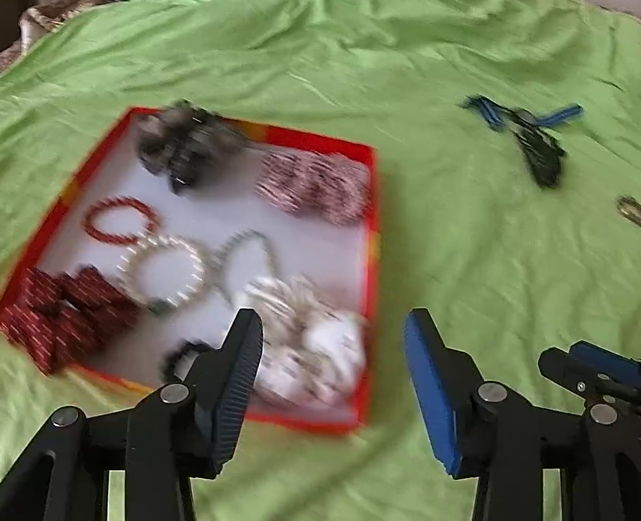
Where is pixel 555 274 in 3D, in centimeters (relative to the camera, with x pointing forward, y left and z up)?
(32.8, -23.0, -2.0)

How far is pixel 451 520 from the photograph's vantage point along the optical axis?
0.194m

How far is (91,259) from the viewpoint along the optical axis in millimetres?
267

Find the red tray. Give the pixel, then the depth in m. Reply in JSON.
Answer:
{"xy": [374, 202], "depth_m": 0.317}

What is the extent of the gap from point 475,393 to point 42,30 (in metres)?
0.790

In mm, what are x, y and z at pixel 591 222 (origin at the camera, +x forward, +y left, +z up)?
(380, -327, 37)

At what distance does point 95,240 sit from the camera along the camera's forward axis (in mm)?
278

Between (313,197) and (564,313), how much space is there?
25.0 cm

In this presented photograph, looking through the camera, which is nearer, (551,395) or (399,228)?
(551,395)

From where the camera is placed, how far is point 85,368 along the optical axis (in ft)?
0.654

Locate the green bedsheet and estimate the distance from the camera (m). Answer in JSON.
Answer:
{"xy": [313, 52], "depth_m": 0.527}

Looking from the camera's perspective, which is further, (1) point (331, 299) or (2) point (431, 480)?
(1) point (331, 299)

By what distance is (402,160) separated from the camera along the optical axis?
393mm

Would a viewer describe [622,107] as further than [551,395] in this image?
Yes

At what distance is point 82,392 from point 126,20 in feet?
1.837

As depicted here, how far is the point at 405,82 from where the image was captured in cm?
48.8

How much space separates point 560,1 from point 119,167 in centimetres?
76.2

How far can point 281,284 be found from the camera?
247mm

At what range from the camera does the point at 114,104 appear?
0.382 meters
